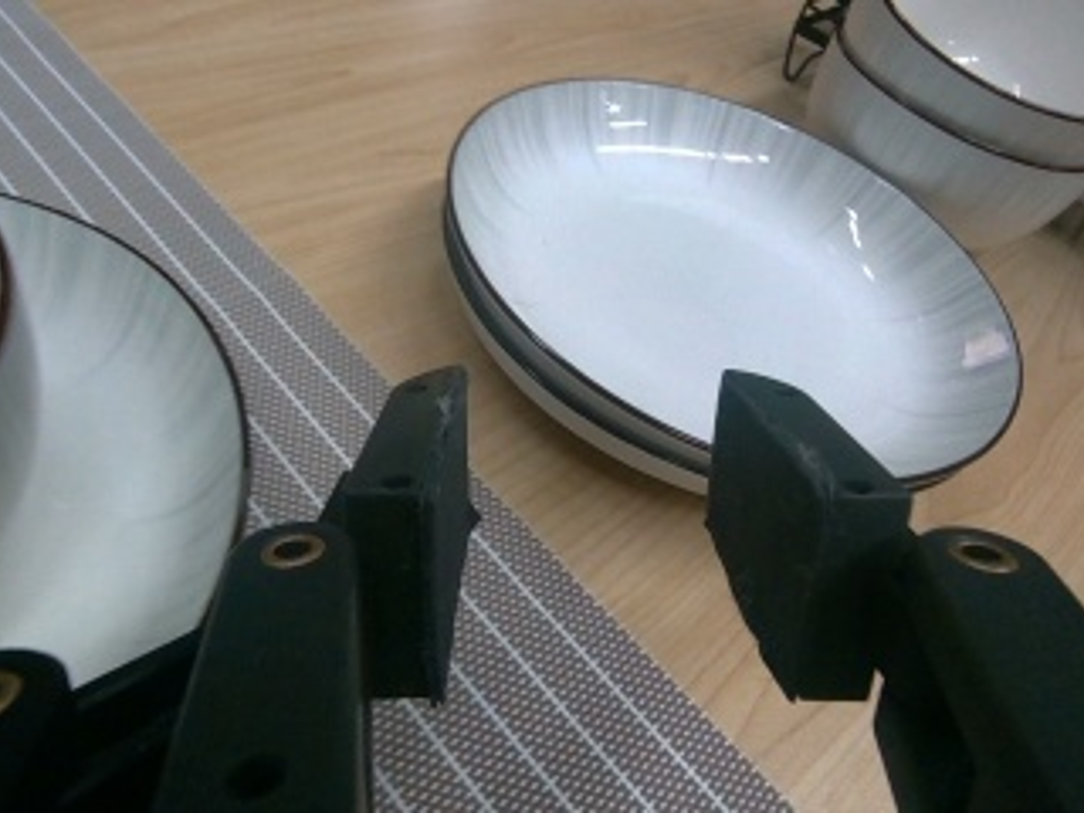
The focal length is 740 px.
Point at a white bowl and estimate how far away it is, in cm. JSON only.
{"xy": [692, 248], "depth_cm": 26.0}
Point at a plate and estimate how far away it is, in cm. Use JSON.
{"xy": [89, 587], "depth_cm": 14.7}
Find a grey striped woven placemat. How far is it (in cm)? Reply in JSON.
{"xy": [567, 730], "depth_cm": 15.9}
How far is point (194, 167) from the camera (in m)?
0.252
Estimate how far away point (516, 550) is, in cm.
18.3
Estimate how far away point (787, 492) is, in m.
0.070
